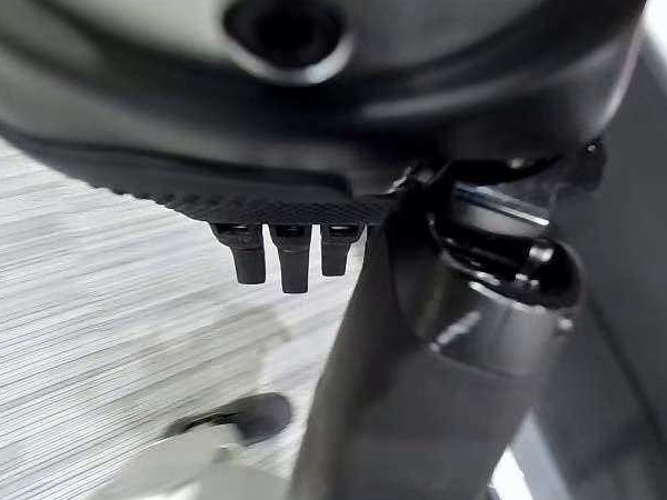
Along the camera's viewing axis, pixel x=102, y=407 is 49.9 centimetres out.
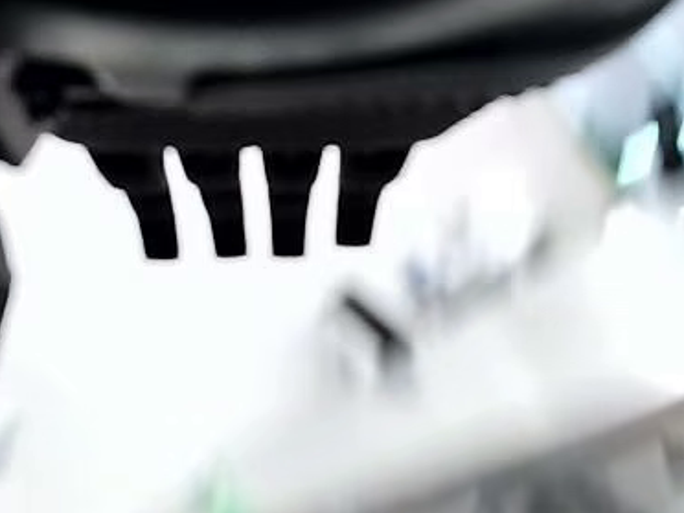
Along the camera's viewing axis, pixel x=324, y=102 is 6.5 centimetres out.
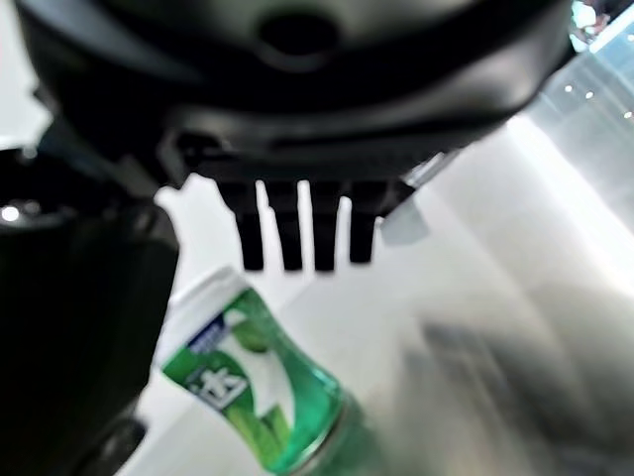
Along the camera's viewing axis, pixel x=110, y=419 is 6.2 centimetres out.
